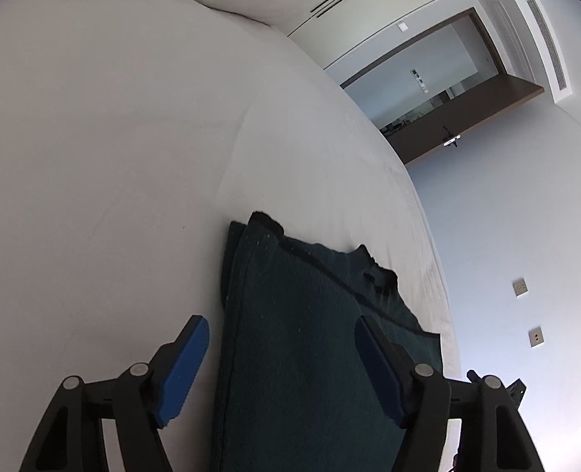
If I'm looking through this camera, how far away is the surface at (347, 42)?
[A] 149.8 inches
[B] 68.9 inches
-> [B]
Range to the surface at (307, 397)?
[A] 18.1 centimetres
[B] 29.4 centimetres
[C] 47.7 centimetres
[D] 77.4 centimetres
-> [A]
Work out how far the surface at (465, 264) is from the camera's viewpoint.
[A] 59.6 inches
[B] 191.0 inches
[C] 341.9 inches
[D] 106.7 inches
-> [A]
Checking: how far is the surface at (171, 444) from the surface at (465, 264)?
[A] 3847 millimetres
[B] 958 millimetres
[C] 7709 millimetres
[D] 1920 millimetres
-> [D]
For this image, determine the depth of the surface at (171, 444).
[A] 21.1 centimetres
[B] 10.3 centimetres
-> [B]
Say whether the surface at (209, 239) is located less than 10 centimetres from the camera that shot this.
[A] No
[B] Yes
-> [A]
